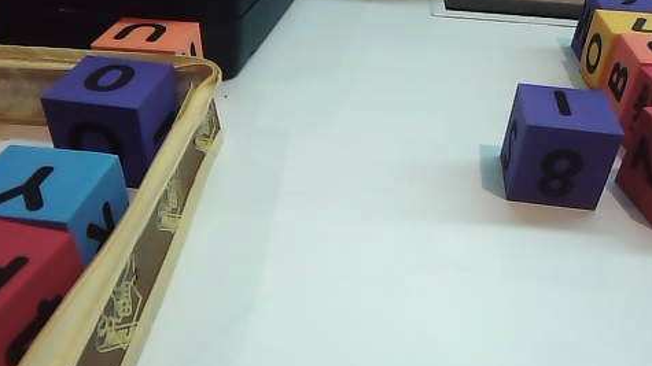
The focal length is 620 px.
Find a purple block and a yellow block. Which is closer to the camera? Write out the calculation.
Purple block: pixel (563, 139), depth ≈ 33.0 cm
Yellow block: pixel (608, 22), depth ≈ 45.6 cm
Compare the depths: 33.0 < 45.6
Closer: purple block
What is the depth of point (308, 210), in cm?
33.9
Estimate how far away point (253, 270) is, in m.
0.298
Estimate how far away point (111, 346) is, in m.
0.238
